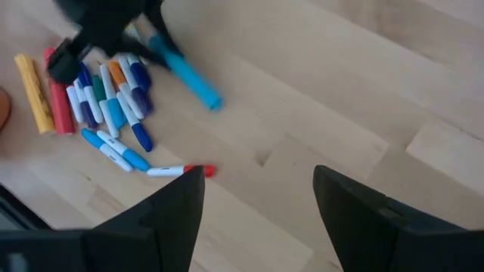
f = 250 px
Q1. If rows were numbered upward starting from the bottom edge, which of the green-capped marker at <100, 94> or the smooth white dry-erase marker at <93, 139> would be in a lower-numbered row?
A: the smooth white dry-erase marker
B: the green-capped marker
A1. A: the smooth white dry-erase marker

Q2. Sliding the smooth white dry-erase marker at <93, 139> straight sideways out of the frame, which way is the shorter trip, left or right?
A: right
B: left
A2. B: left

